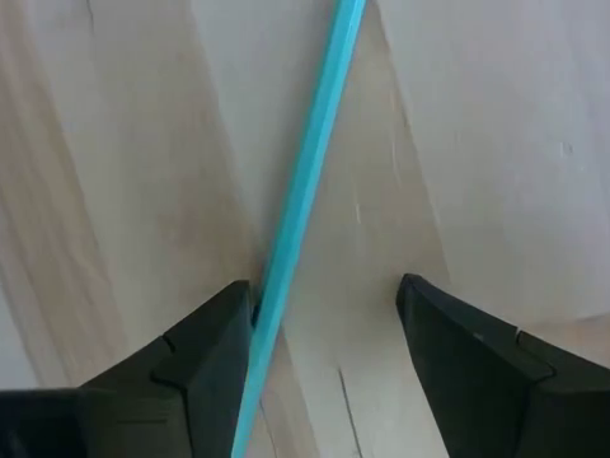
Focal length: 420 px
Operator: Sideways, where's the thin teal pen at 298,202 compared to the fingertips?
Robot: 1.0 cm left.
